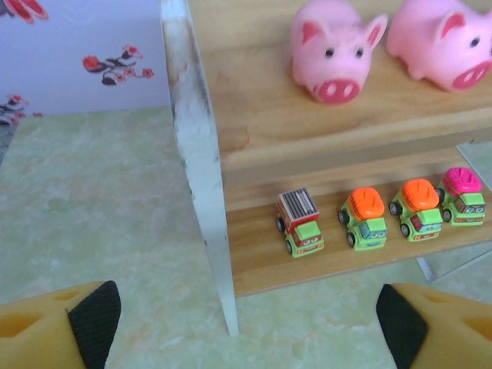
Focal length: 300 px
Centering the claw on the small pink plastic pig near (332, 44) means moving it 2.9 cm right and 6.4 cm up.
To be level with the small pink plastic pig near (332, 44), the gripper must still advance 5.2 cm.
